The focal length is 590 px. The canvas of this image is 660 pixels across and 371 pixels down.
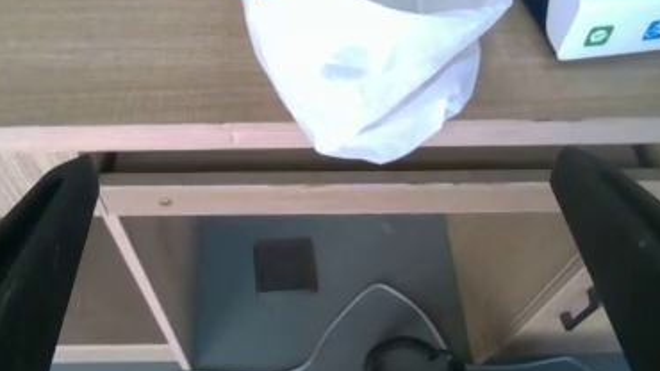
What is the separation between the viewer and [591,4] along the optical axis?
424 mm

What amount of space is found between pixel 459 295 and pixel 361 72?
33.51 inches

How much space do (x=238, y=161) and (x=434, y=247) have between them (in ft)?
2.358

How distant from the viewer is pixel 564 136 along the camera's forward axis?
443 mm

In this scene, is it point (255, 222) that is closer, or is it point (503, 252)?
point (503, 252)

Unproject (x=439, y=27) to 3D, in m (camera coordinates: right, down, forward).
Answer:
(0.063, -0.091, 0.351)

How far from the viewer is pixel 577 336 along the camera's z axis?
3.094 ft

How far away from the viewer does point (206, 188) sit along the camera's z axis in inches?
19.70

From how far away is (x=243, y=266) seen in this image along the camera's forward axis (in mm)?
1100

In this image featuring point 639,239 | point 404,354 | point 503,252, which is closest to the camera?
point 639,239

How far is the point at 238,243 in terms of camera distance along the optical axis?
112.6 cm

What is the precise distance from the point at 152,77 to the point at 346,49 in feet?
0.563

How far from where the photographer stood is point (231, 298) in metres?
1.065

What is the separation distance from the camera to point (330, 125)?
352 millimetres

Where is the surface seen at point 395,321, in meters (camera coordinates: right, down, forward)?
(0.115, 0.248, 1.070)

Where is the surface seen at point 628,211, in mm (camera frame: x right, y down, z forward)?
(54, 5, 112)

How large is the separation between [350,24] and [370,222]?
89.9 centimetres

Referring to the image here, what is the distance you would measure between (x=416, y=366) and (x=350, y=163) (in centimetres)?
62.0

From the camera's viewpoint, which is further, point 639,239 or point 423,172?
point 423,172

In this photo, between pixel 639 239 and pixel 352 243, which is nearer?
pixel 639 239

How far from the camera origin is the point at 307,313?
3.489ft

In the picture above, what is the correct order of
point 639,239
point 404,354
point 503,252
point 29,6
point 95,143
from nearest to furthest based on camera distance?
point 639,239, point 95,143, point 29,6, point 503,252, point 404,354

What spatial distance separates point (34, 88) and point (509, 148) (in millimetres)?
392
